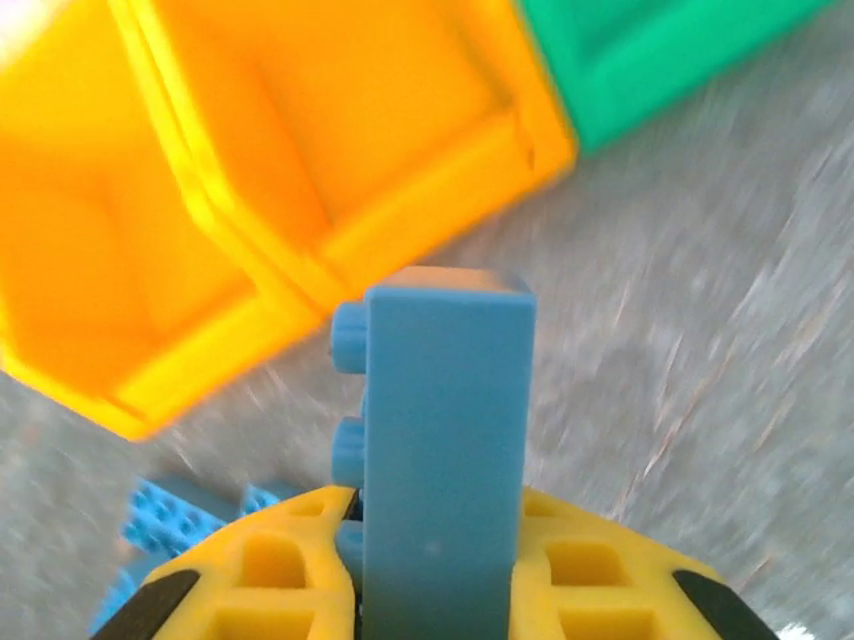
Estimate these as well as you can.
Query: What is the forward (approach-axis) distance from the jaw tips to the blue lego at (174, 514)? (Unit: centimeters) Leave out the unit.
Result: 11.2
Query: how far to strafe and how far to raise or lower to aim at the blue lego at (174, 514)
(Unit: centimeters)
Result: left: 12.4, down: 12.1
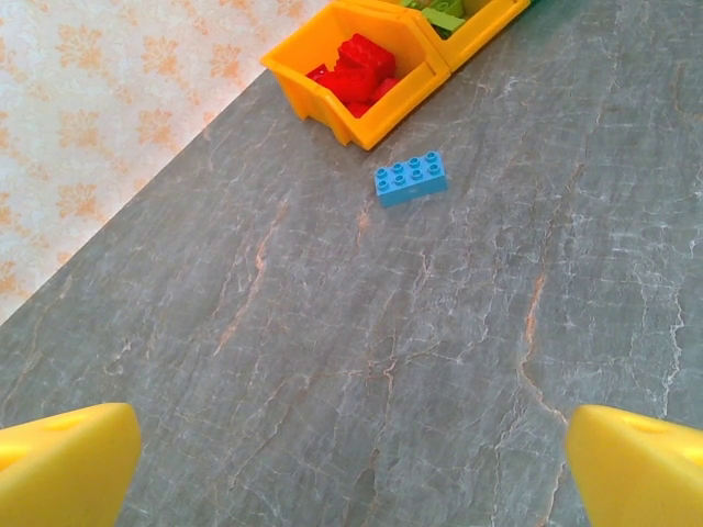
Query: What is the forward (approach-axis) distance from the jaw tips to the blue lego at (413, 178)? (Unit: centimeters) Leave out the unit.
Result: 31.5
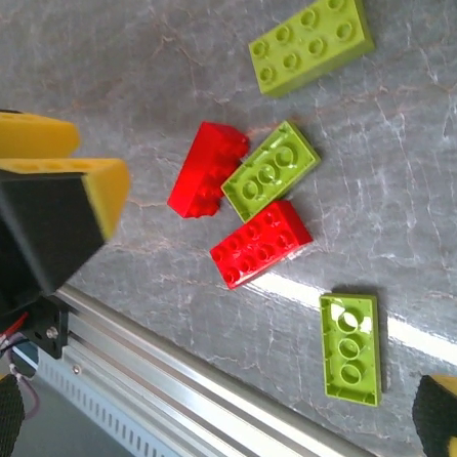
Query: What is the forward (approach-axis) distance from the jaw tips to the lime green lego brick at (348, 317)? (Unit: centimeters) Leave out the unit.
Result: 12.5
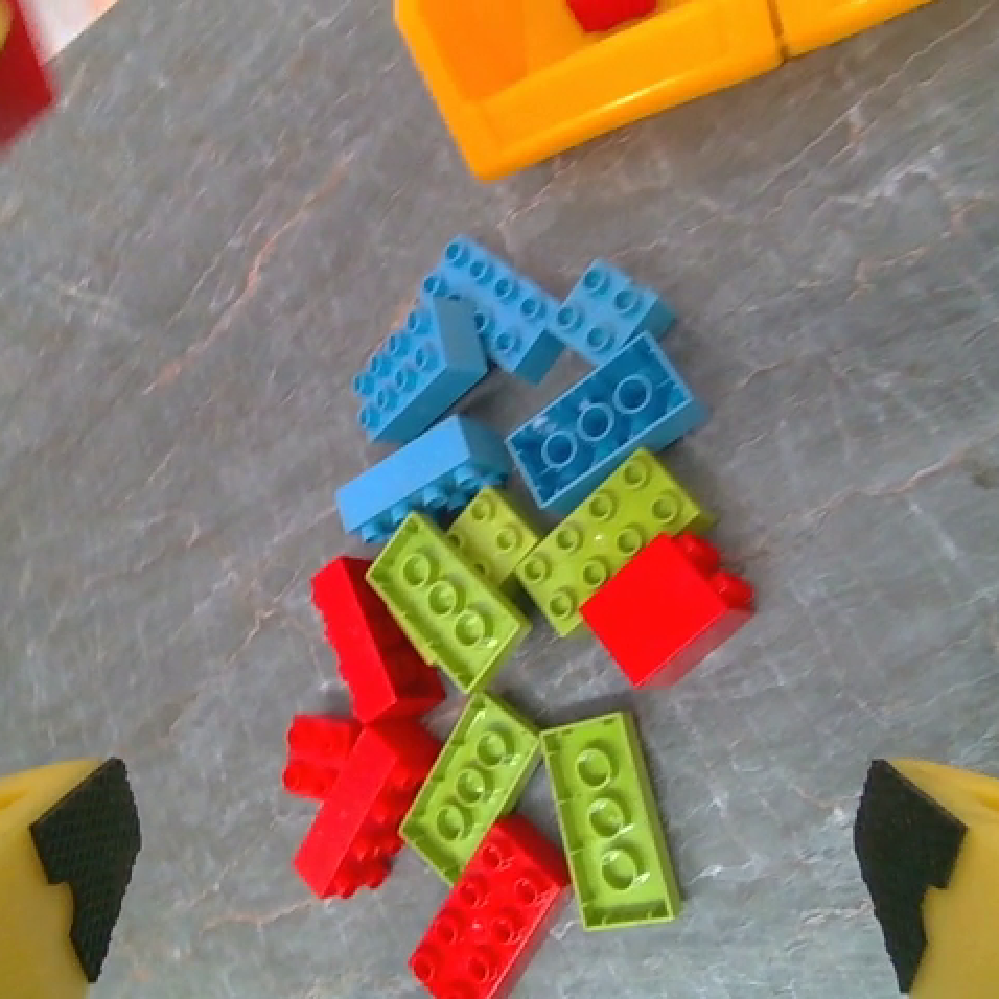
Query: What is the forward (approach-axis) distance from the jaw tips to the lime brick at (479, 774)? (Unit: centimeters) Leave out the unit.
Result: 15.1
